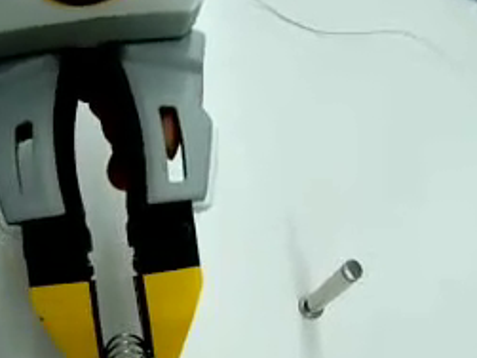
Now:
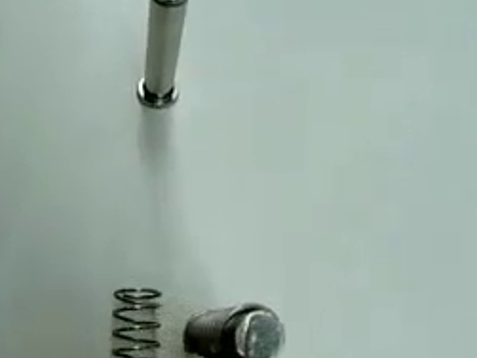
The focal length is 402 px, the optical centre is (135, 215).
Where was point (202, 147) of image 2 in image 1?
[334, 346]
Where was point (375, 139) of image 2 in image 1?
[430, 335]
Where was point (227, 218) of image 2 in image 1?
out of view
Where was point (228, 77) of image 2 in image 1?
[351, 296]
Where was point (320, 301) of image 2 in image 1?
out of view
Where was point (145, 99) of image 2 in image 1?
[304, 313]
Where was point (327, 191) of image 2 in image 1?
out of view
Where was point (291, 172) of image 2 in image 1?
out of view
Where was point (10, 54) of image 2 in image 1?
[212, 263]
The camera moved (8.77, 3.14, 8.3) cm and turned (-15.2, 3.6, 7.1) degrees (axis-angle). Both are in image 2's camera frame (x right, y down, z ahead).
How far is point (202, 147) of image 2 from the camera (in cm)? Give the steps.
In image 1: (334, 346)
Lens distortion: too large to triangulate
Depth ≈ 15.2 cm
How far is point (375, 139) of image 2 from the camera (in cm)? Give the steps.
In image 1: (430, 335)
Lens distortion: too large to triangulate
Depth ≈ 15.6 cm
